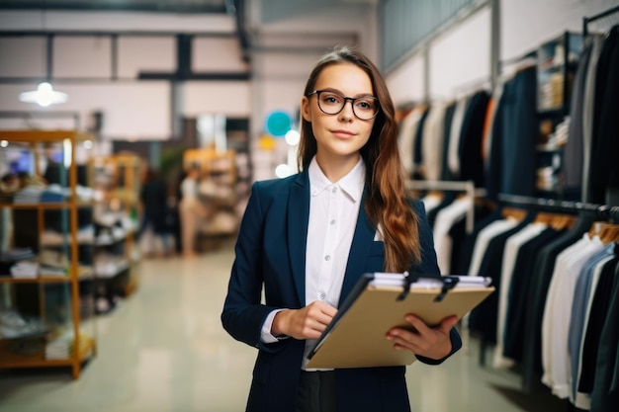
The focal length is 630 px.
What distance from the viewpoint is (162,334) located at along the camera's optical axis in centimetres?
563

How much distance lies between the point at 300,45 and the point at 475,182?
365 inches

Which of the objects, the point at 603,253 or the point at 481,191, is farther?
the point at 481,191

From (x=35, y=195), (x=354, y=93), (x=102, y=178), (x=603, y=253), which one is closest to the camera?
(x=354, y=93)

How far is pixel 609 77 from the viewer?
3.12 metres

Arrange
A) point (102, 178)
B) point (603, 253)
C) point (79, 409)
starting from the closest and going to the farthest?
point (603, 253) < point (79, 409) < point (102, 178)

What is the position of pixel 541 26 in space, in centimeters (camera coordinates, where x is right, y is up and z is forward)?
(180, 140, 488)

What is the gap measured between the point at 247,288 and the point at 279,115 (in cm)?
1082

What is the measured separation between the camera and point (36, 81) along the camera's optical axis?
612cm

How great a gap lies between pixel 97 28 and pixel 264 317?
1258 cm

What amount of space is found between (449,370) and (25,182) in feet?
10.8

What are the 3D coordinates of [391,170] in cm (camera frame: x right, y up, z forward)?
(18, 8, 139)

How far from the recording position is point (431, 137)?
588 cm

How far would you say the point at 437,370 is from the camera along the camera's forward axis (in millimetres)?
4359

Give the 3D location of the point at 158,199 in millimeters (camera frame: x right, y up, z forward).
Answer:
(-2926, 134, 12180)

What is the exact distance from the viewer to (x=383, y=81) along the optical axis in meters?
1.34

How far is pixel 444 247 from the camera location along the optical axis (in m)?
4.91

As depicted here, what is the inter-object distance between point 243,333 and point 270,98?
12605 mm

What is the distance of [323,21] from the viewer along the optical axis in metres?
12.8

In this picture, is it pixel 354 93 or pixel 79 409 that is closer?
pixel 354 93

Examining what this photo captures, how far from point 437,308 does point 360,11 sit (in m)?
12.0

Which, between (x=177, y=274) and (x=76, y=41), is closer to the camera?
(x=177, y=274)

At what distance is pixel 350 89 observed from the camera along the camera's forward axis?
1.32m
